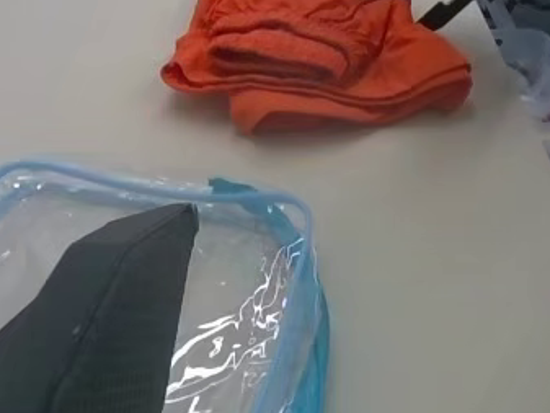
**Question:** How far back from the lens is the surface at column 514, row 121 (cm)?
**Answer:** 40.5 cm or so.

**Question:** How far back from the lens is the surface at column 263, row 182 (cm)?
**Answer:** 36.5 cm or so.

**Question:** How far back from the lens is the surface at column 227, row 196 (cm)?
**Answer:** 34.9 cm or so.

**Question:** How far back from the lens is the surface at column 146, row 85 (cm)?
**Answer:** 44.9 cm or so.

**Question:** How far back from the lens is the surface at column 25, row 209 (cm)?
**Answer:** 35.7 cm or so.

**Question:** How far back from the lens is the surface at column 191, row 128 (cm)?
**Answer:** 41.0 cm or so.

